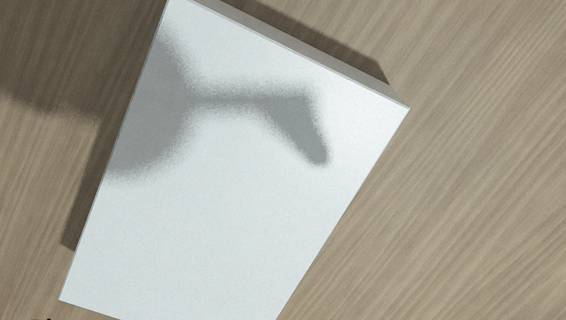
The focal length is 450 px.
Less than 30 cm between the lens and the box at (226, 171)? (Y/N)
Y
